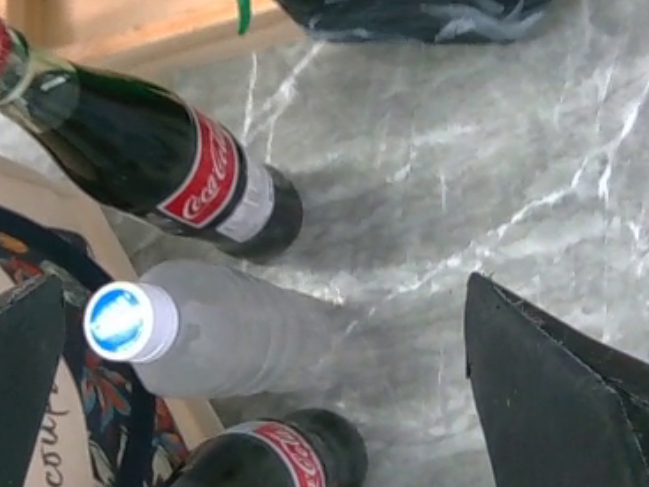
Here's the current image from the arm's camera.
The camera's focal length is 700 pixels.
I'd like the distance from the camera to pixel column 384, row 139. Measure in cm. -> The camera is 46.5 centimetres from pixel column 384, row 139.
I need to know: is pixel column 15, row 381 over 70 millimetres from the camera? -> Yes.
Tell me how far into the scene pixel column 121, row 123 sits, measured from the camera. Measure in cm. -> Close to 27.1 centimetres.
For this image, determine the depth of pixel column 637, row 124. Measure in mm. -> Somewhere near 426 millimetres.
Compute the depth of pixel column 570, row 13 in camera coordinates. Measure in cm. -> About 44.7 centimetres from the camera.
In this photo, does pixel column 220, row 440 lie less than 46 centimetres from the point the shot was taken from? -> Yes.
